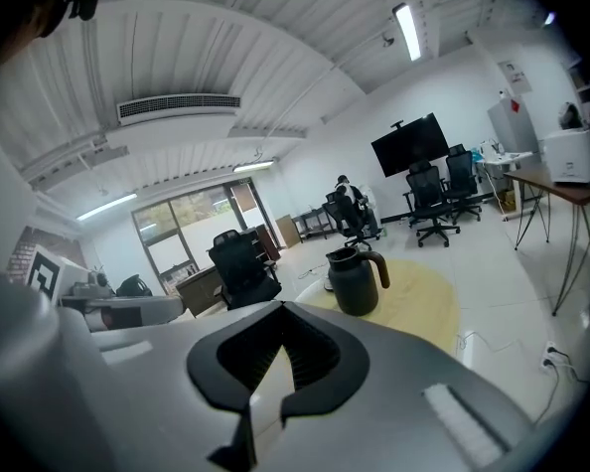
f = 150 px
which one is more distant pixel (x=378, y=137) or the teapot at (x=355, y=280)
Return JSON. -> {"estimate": "pixel (x=378, y=137)"}
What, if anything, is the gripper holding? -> The gripper does not appear to be holding anything.
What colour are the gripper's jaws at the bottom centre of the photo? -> Black
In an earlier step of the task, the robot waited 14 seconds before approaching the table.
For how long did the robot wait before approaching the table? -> 14 seconds
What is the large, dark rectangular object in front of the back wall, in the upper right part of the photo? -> It is a flat-screen display.
